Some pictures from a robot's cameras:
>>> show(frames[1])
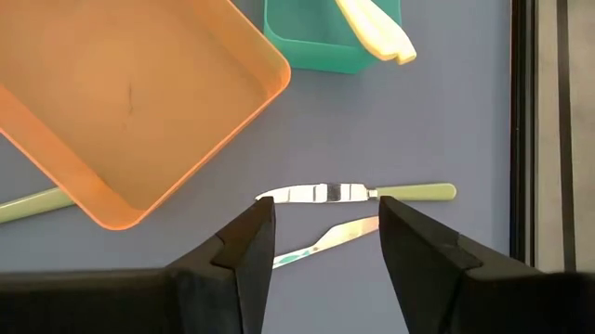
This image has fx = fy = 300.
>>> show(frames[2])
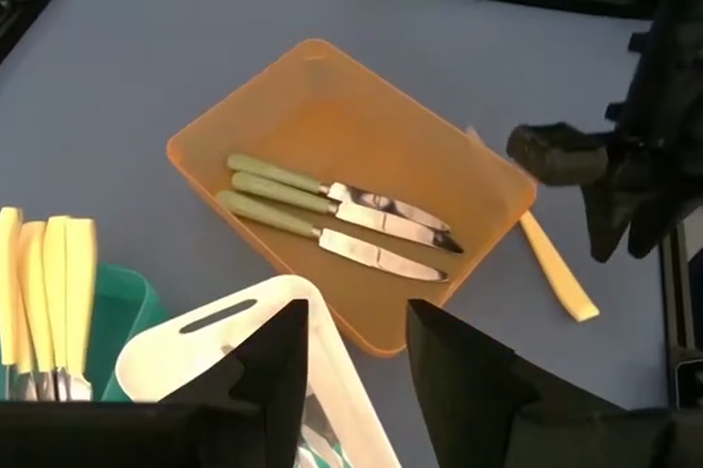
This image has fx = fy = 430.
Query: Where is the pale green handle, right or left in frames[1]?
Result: Right.
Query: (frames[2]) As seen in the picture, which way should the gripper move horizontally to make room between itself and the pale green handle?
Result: Right.
